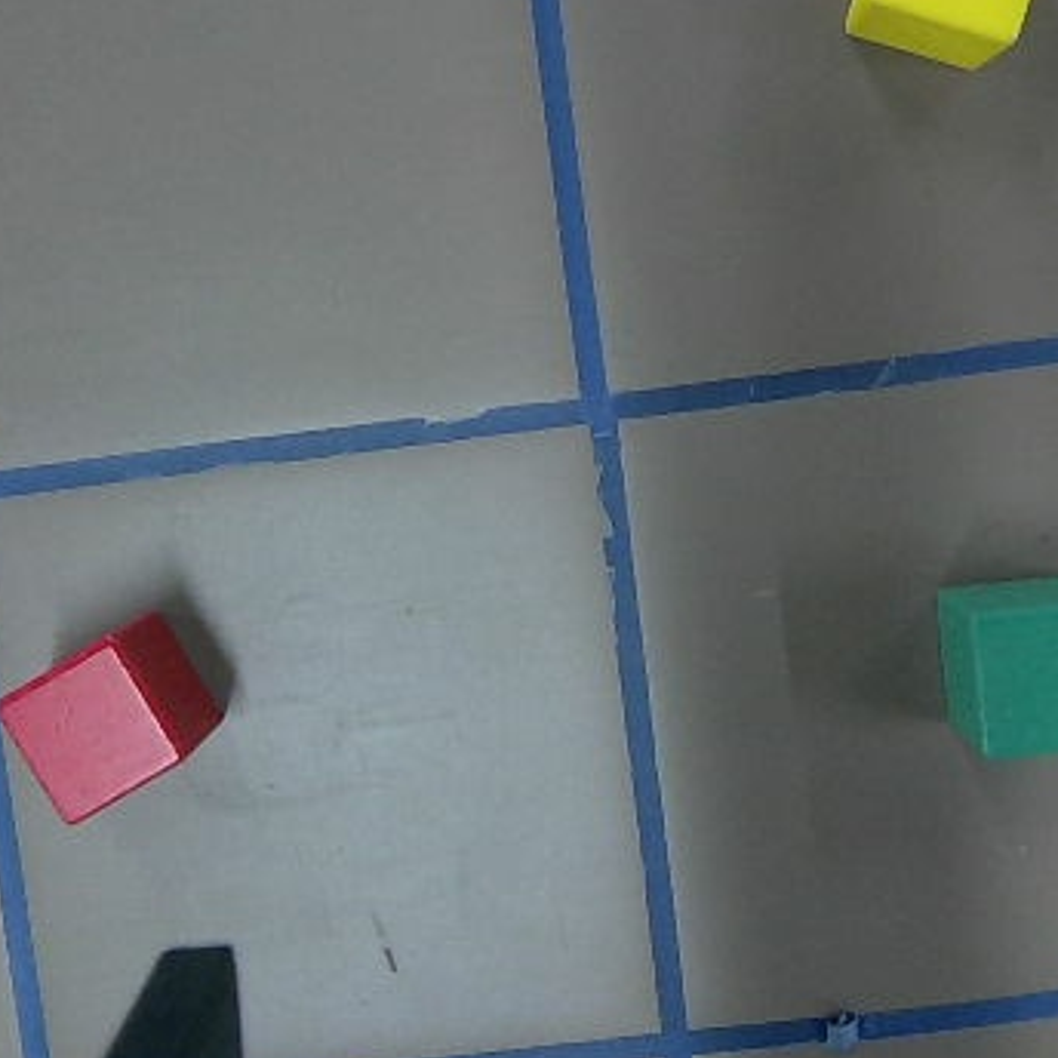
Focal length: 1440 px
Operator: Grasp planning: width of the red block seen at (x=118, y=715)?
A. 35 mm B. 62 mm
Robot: B.
